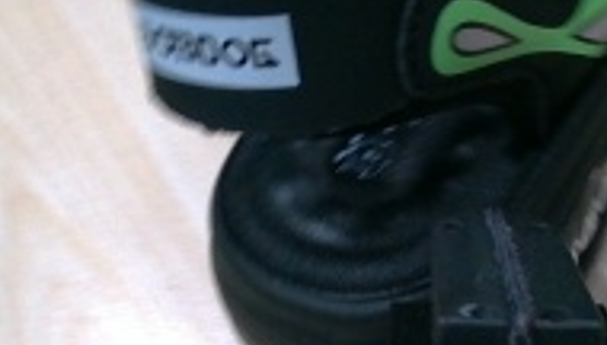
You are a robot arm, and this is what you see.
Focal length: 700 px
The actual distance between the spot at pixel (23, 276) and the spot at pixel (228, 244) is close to 72 mm.
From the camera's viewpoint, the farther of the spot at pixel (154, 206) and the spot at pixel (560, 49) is the spot at pixel (154, 206).
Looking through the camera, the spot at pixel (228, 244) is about 143 mm away.
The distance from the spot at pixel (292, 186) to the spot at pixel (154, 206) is 57 mm.
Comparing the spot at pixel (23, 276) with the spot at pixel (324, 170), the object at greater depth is the spot at pixel (23, 276).
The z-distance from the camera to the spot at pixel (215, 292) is 164 mm.
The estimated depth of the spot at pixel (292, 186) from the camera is 143 mm.
